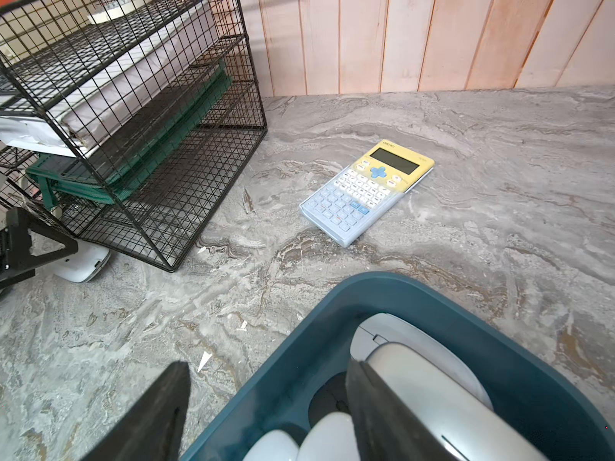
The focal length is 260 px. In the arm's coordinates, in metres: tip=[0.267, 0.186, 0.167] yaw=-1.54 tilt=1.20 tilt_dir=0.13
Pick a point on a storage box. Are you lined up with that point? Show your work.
Storage box: at (315, 339)
Going straight down, the gripper lands at: (316, 424)
Error right in the picture ≈ 0.008 m
Error up in the picture ≈ 0.052 m
Picture right, in the arm's axes = (cos(yaw), sin(yaw)) = (cos(-1.54), sin(-1.54)) = (0.031, -1.000)
Picture up, in the arm's axes = (-sin(yaw), cos(yaw)) = (1.000, 0.031)
Move = error right × picture right + error up × picture up = 0.008 × (0.031, -1.000) + 0.052 × (1.000, 0.031) = (0.052, -0.006) m
New position = tip + move = (0.267, 0.186) + (0.052, -0.006) = (0.319, 0.180) m
Length of the move = √(0.052² + (-0.006)²) = 0.052 m
Lined up (within 0.02 m)? 0.052 ≥ 0.02, so no
